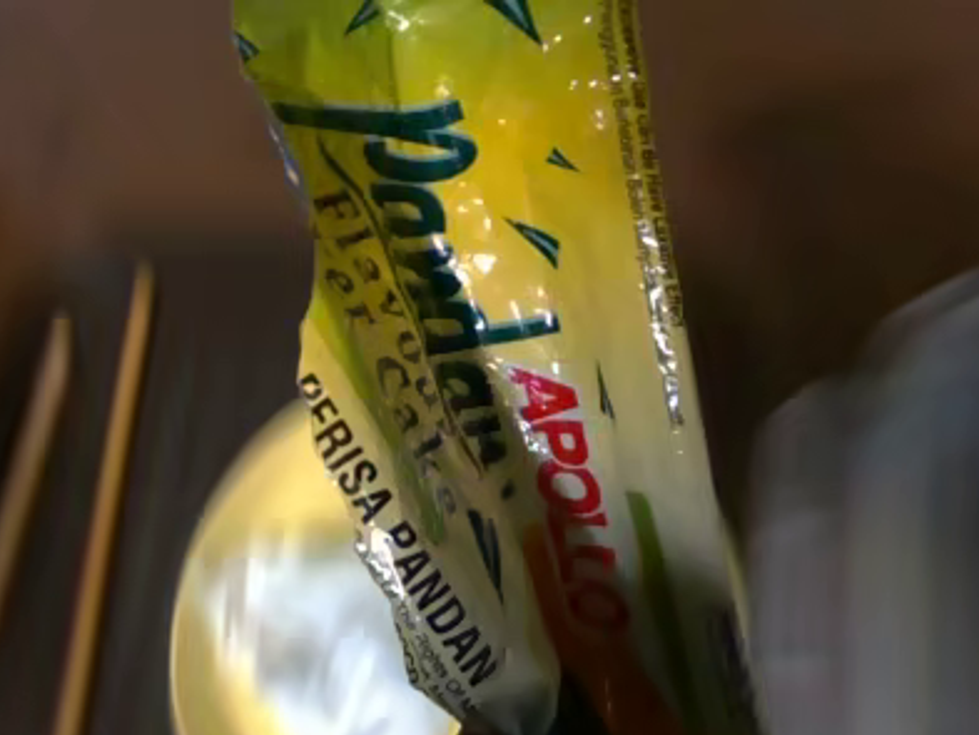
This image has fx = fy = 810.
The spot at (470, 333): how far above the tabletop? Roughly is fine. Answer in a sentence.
Relative to the tabletop, the height of the spot at (470, 333) is 8 inches.

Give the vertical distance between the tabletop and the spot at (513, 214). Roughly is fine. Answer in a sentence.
Relative to the tabletop, the height of the spot at (513, 214) is 8 inches.

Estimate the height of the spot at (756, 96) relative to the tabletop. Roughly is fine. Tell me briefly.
The spot at (756, 96) is 0 inches above the tabletop.

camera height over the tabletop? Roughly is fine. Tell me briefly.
The camera is 11 inches above the tabletop.

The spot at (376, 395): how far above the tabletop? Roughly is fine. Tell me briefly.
The spot at (376, 395) is 8 inches above the tabletop.

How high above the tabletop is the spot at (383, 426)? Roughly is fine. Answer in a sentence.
Measured up from the tabletop, the spot at (383, 426) is at 8 inches.

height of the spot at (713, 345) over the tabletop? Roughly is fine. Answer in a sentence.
Measured up from the tabletop, the spot at (713, 345) is at 0 inches.

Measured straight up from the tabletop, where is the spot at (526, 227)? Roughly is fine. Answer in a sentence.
Measured up from the tabletop, the spot at (526, 227) is at 8 inches.

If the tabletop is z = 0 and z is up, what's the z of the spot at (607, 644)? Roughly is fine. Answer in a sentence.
Relative to the tabletop, the height of the spot at (607, 644) is 8 inches.

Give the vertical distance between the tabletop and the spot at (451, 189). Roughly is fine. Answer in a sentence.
Measured up from the tabletop, the spot at (451, 189) is at 9 inches.

